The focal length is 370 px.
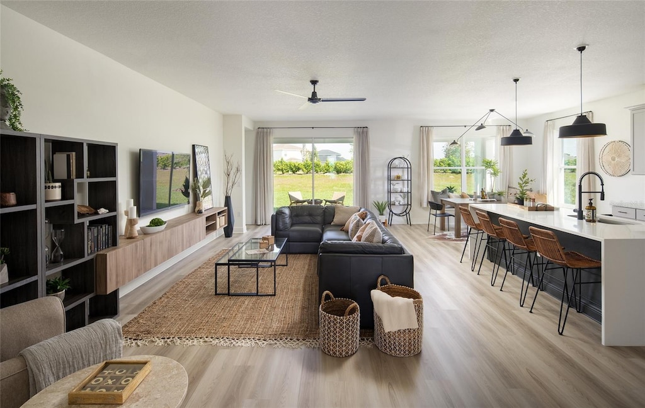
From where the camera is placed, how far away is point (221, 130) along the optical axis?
816 centimetres

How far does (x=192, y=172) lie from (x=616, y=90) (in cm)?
710

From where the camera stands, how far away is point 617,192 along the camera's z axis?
21.0 feet

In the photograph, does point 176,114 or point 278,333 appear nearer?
point 278,333

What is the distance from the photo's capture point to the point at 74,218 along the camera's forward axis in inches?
117

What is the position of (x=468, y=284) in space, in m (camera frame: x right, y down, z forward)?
(1.79, 0.99, 4.48)

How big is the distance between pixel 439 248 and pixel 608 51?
378cm

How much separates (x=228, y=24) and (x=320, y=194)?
6660mm

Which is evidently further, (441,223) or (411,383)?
(441,223)

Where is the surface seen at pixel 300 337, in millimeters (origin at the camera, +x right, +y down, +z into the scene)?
(-182, 1113, 3068)

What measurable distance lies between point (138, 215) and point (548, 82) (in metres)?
5.87

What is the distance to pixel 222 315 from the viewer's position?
354 centimetres

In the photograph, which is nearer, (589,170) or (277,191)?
(589,170)

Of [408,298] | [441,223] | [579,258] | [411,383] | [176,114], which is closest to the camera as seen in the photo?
[411,383]

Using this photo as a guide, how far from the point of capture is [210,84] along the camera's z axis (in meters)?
5.24

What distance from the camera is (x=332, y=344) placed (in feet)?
8.98

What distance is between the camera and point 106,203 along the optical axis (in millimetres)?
3557

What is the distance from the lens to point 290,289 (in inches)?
170

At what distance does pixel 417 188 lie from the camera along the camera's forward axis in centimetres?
944

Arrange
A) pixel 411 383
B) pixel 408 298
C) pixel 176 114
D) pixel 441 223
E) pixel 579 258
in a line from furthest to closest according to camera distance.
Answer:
pixel 441 223
pixel 176 114
pixel 579 258
pixel 408 298
pixel 411 383

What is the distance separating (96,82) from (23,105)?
3.42ft

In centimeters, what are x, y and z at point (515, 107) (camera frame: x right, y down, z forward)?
(370, -185, 703)

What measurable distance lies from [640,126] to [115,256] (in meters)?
6.80
